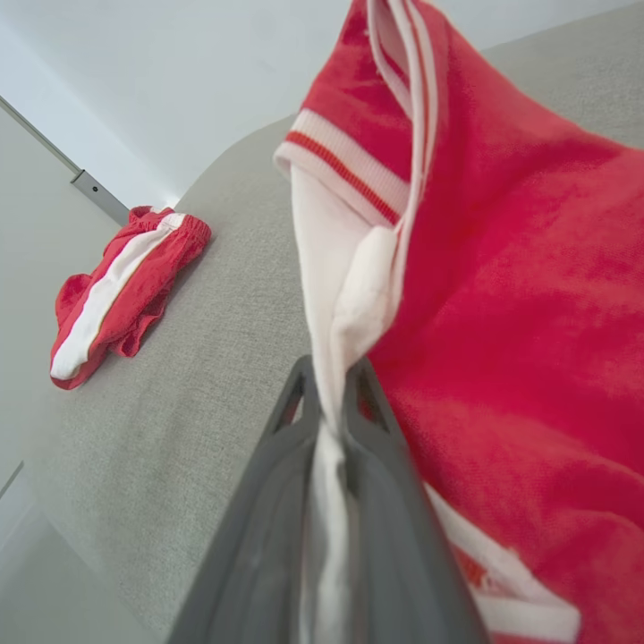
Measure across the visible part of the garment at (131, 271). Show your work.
Physical span ≈ 17.9 cm
Edges: (55, 384), (173, 211)
Span in the image = sqrt((173 - 55)^2 + (384 - 211)^2) = 209 px
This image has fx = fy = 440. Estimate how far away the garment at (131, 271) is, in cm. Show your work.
Distance = focal length * physical span / span in the image = 440 * 17.9 / 209 = 37.7 cm
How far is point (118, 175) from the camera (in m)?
1.10
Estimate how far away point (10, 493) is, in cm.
97.1
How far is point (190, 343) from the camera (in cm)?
31.3
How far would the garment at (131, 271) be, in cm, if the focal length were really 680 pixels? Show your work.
Distance = focal length * physical span / span in the image = 680 * 17.9 / 209 = 58.2 cm
